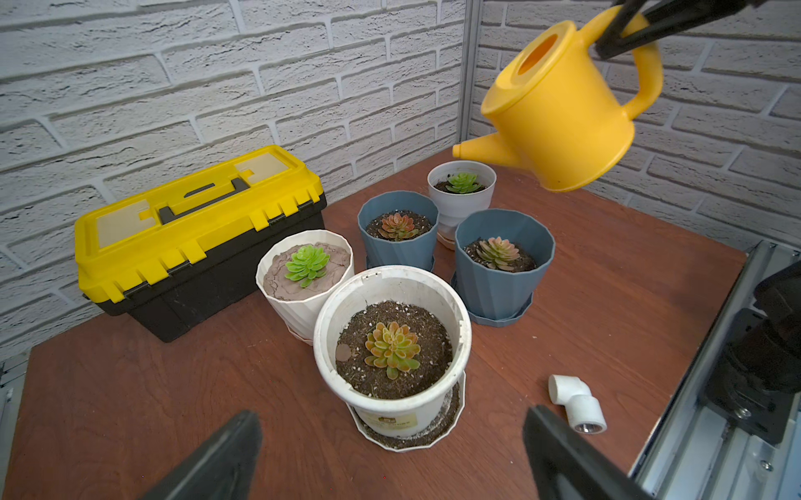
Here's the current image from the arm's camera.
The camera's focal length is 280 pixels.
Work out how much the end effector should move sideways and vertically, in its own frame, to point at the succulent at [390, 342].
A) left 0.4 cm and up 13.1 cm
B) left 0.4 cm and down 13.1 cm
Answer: B
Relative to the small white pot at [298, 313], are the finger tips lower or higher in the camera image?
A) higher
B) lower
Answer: B
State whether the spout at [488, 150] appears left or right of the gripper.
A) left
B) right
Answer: B
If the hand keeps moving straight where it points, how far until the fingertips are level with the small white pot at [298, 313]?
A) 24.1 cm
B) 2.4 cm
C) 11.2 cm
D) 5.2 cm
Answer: A
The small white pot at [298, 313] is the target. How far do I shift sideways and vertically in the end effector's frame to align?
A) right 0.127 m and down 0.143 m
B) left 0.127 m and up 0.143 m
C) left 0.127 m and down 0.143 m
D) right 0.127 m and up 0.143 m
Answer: C
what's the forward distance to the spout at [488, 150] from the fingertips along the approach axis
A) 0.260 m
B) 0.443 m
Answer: A
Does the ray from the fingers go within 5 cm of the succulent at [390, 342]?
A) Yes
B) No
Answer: B
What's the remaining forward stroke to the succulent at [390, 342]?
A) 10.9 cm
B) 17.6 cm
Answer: B
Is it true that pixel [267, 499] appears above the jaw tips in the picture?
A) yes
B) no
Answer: B
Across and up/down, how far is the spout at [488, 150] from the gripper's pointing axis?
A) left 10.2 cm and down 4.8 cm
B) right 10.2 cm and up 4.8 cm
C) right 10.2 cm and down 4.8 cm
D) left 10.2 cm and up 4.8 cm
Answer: B
